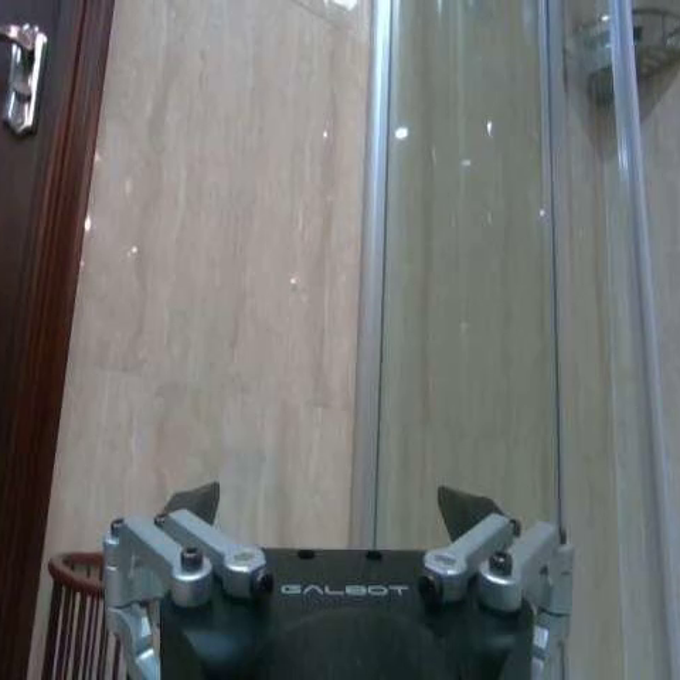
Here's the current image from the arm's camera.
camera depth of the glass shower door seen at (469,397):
0.683 m.
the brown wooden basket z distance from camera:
0.516 m.
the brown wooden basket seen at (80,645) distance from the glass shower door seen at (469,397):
0.562 m.
